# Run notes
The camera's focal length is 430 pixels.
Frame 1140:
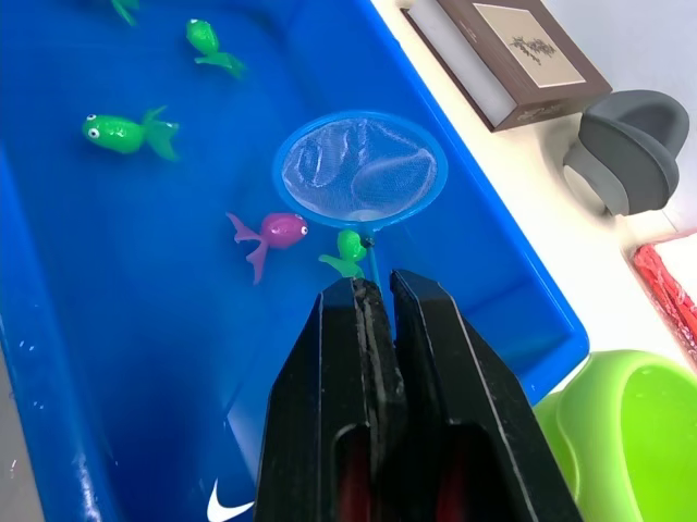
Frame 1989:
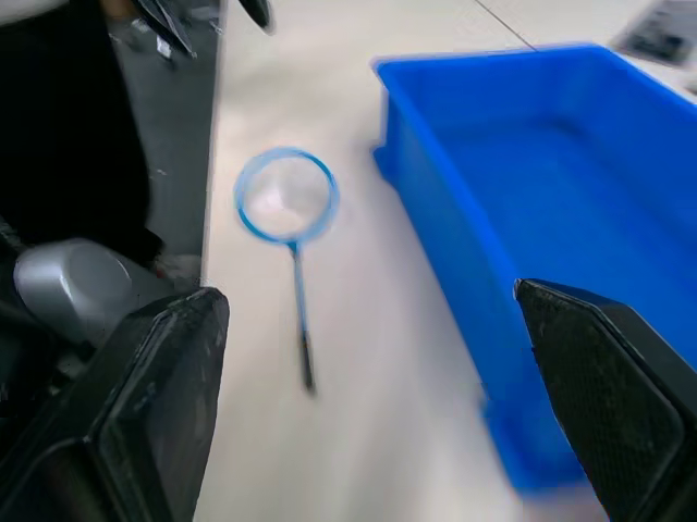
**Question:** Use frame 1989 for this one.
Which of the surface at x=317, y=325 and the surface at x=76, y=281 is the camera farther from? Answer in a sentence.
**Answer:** When the surface at x=317, y=325 and the surface at x=76, y=281 are compared by camera distance, the farther is the surface at x=76, y=281.

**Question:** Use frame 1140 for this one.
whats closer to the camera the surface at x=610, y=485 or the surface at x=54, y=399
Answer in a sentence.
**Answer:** Between the surface at x=610, y=485 and the surface at x=54, y=399, the one more in the foreground is the surface at x=54, y=399.

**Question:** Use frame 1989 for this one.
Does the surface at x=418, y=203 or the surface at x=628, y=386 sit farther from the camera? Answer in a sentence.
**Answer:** Given the surface at x=418, y=203 and the surface at x=628, y=386, the farther one from the lens is the surface at x=418, y=203.

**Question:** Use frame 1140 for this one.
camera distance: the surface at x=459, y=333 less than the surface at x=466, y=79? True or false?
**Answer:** True

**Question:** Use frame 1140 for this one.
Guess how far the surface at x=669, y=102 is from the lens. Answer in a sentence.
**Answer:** The surface at x=669, y=102 has a depth from the camera of 43.7cm.

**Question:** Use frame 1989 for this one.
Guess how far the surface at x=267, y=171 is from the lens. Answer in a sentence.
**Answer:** The depth at the surface at x=267, y=171 is 32.5cm.

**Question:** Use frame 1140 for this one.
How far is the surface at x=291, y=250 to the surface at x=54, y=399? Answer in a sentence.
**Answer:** The actual distance between the surface at x=291, y=250 and the surface at x=54, y=399 is close to 12.9cm.

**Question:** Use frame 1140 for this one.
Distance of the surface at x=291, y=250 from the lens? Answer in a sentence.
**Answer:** The depth of the surface at x=291, y=250 is 20.9cm.

